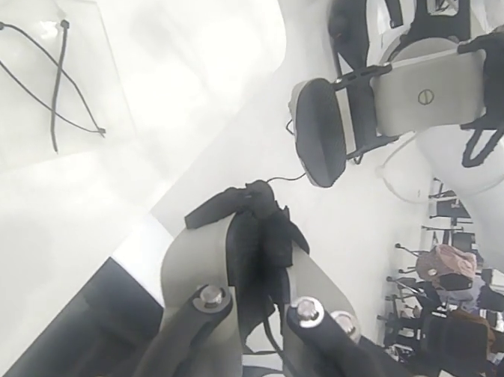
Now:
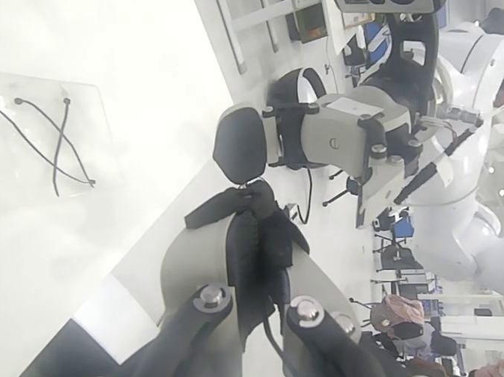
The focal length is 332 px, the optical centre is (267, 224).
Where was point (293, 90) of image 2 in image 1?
[362, 5]
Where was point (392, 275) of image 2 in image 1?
[447, 223]
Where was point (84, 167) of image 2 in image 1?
[92, 111]
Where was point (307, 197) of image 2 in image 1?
hidden
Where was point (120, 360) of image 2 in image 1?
[158, 298]
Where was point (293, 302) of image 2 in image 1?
on the gripper
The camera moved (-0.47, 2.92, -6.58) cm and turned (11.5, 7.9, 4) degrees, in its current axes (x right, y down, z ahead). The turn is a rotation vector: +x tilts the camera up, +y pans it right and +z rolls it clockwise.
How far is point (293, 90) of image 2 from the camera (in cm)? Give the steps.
Match in image 1: (362, 5)
Lens distortion: small
With the camera's turn undone = (362, 5) rotated by (-11.5, -7.9, -4) degrees = (296, 91)
Disparity in x = 296 - 293 = 3 px, too small to triangulate
Depth ~ 232.7 cm
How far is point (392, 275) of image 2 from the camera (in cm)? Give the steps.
Match in image 1: (447, 223)
Lens distortion: small
With the camera's turn undone = (447, 223) rotated by (-11.5, -7.9, -4) degrees = (396, 278)
Disparity in x = 396 - 392 = 4 px, too small to triangulate
Depth ~ 514.1 cm
